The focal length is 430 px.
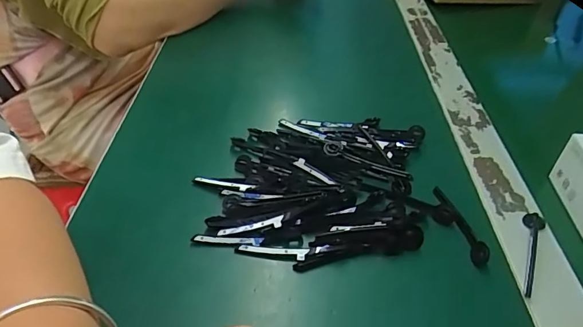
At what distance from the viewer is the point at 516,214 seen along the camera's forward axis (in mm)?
317

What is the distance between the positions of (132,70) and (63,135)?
0.155 meters

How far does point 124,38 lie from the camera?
47.7cm

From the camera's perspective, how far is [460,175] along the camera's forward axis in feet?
1.143

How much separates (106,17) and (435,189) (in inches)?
15.25

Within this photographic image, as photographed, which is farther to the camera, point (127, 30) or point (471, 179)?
point (127, 30)

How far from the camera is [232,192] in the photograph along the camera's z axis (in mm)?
319

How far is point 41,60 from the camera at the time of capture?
0.646 metres

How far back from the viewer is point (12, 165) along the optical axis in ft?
0.826

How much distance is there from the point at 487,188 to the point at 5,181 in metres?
0.322

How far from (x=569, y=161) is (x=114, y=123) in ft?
2.076

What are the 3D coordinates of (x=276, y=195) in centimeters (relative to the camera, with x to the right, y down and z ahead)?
(-1.1, 2.4, 31.4)

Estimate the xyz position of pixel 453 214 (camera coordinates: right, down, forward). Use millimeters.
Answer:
(115, 36, 304)

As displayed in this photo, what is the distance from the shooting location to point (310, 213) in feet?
0.995

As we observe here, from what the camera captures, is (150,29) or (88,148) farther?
(88,148)

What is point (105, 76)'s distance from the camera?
690 millimetres

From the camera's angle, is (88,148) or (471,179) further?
(88,148)

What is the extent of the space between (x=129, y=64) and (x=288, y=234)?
0.553 meters

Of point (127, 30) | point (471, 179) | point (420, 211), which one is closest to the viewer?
point (420, 211)

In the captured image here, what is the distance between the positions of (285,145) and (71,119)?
1.570 ft

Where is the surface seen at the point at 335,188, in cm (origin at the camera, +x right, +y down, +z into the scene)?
(3.2, 1.8, 32.0)

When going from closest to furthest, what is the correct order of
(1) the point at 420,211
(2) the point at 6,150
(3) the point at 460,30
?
(2) the point at 6,150 → (1) the point at 420,211 → (3) the point at 460,30

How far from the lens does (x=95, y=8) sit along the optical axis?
452mm
